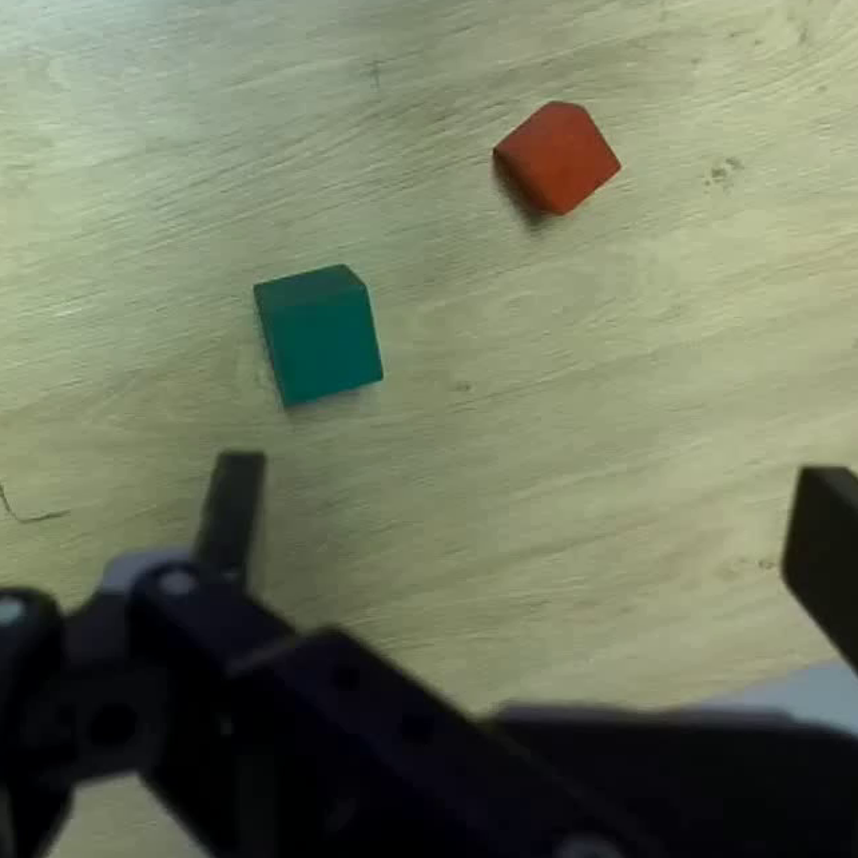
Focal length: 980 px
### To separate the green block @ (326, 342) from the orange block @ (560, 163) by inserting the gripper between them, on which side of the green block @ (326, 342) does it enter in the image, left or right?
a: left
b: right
b

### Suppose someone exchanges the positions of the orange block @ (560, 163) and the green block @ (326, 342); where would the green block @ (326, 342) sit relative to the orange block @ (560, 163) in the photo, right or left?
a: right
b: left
a

